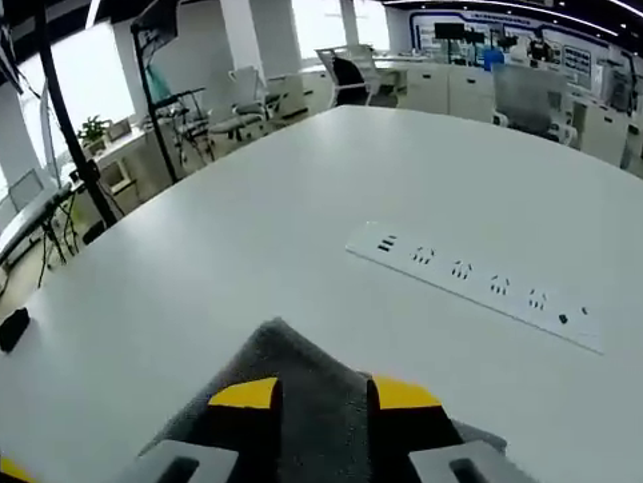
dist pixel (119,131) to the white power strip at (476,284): 3041 mm
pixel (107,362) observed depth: 213 mm
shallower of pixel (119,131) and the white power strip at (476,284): The white power strip at (476,284)
